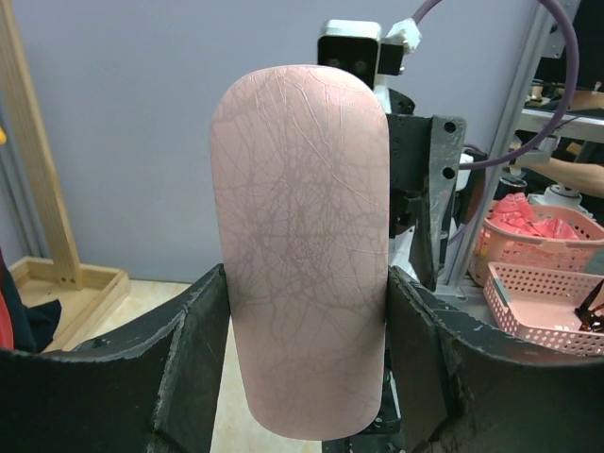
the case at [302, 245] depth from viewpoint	12.2 cm
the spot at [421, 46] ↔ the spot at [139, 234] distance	72.0 cm
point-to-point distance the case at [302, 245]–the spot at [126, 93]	73.2 cm
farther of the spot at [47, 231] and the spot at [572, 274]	the spot at [572, 274]
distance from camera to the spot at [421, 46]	66.5 cm
